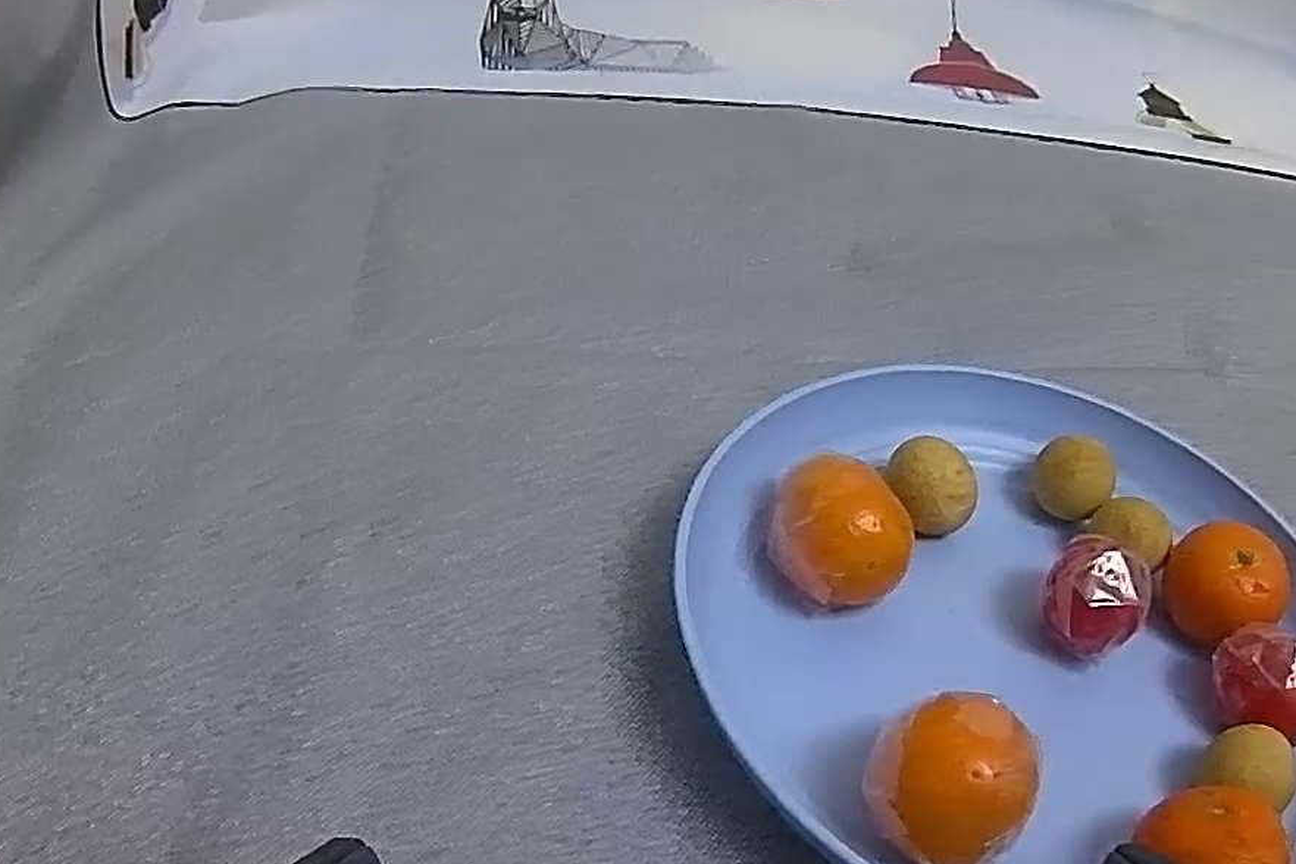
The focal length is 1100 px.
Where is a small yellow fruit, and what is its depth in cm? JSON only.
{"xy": [930, 478], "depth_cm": 30.4}
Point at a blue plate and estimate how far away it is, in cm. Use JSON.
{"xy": [800, 691], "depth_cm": 26.9}
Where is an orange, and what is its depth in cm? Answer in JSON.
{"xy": [955, 770], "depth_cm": 22.1}
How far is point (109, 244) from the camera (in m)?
0.348
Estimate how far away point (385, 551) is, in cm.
27.7
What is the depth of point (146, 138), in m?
0.407
